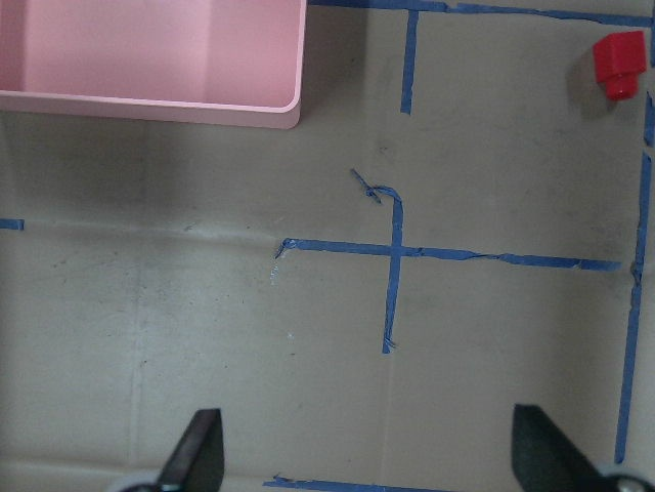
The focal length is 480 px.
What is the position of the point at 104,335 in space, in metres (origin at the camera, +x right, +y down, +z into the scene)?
(-0.227, 0.090, 0.480)

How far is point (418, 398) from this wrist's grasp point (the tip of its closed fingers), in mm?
339

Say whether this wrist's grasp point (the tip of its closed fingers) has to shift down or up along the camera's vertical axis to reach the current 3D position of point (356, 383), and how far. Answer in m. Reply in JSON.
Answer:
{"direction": "down", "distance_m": 0.080}

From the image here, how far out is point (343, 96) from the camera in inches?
18.45

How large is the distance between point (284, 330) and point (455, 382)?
17.9 centimetres

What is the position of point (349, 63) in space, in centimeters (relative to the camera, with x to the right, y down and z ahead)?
(2.0, -18.0, 46.8)

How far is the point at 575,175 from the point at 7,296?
58.1 cm

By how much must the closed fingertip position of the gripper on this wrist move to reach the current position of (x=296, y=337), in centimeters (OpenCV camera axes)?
(-4.5, 3.4, 31.6)

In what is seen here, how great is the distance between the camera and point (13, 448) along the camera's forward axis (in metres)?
0.484

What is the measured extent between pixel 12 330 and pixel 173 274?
0.574 ft

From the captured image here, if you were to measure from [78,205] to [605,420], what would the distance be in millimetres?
570

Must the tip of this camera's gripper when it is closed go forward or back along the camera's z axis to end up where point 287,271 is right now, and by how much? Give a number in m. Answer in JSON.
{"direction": "forward", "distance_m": 0.315}

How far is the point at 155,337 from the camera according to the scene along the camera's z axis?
1.571 ft

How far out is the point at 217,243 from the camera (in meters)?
0.475

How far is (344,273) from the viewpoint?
47.4cm

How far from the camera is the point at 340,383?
477 mm

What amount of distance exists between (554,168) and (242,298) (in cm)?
33.4

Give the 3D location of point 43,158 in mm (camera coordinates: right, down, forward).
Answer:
(-287, -88, 475)

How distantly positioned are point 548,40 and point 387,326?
0.321m

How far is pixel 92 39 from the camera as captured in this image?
1.538 ft

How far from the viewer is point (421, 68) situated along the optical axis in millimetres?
467

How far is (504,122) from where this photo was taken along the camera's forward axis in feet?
1.533
